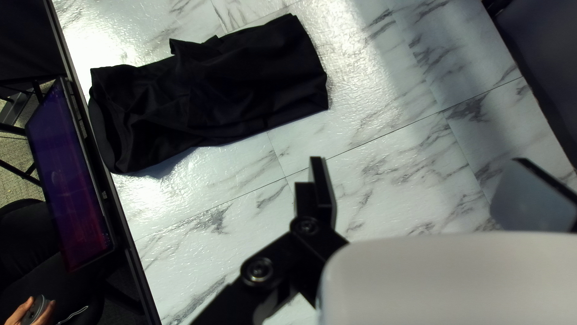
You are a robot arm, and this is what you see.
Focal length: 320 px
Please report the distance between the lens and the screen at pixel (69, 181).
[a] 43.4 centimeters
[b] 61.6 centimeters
b
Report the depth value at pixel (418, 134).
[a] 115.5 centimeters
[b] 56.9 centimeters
b
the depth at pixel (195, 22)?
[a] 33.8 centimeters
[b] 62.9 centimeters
b
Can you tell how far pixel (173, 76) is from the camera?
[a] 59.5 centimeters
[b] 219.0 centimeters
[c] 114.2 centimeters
a
